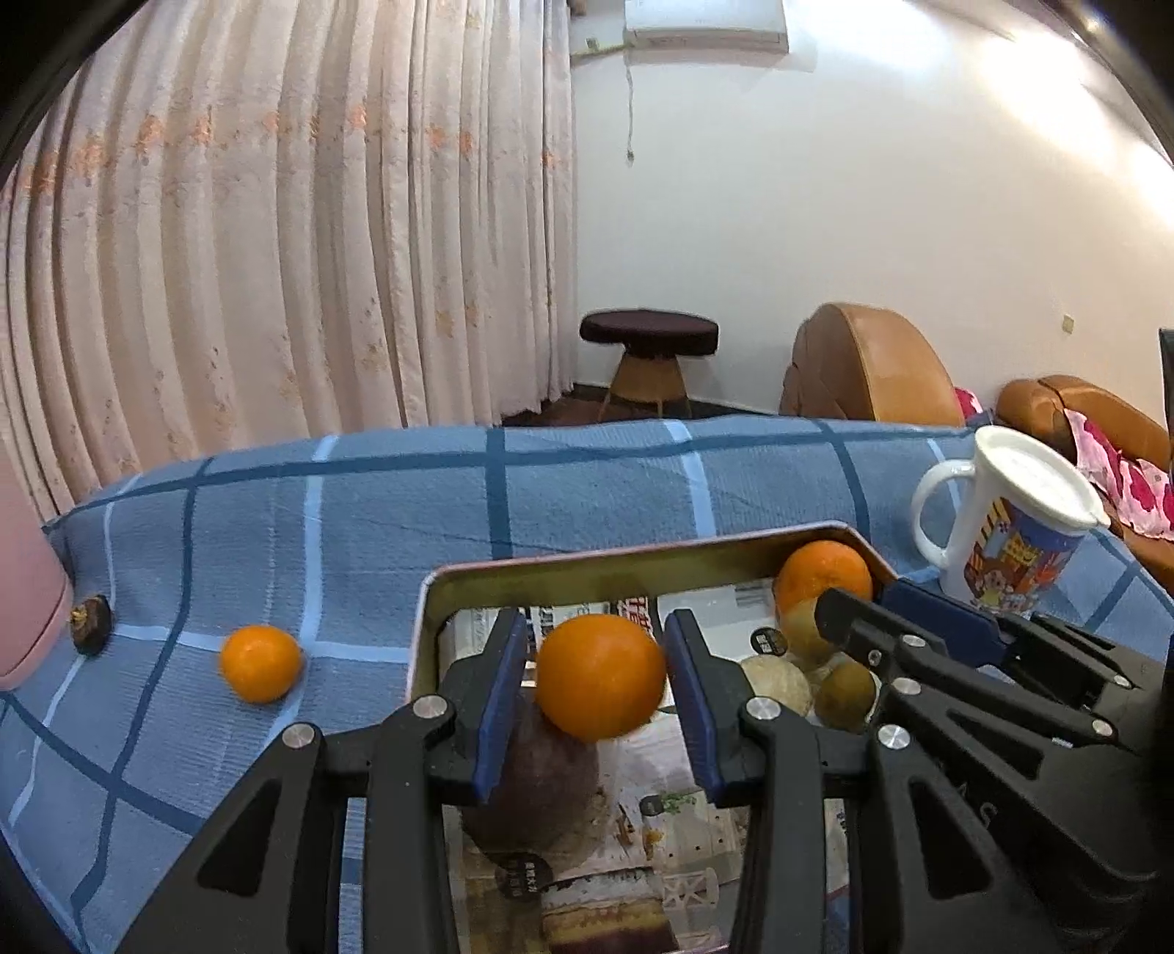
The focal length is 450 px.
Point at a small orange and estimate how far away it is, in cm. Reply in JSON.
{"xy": [601, 671], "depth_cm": 9.8}
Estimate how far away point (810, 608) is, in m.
0.176
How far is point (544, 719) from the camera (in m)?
0.113
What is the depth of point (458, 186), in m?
1.278
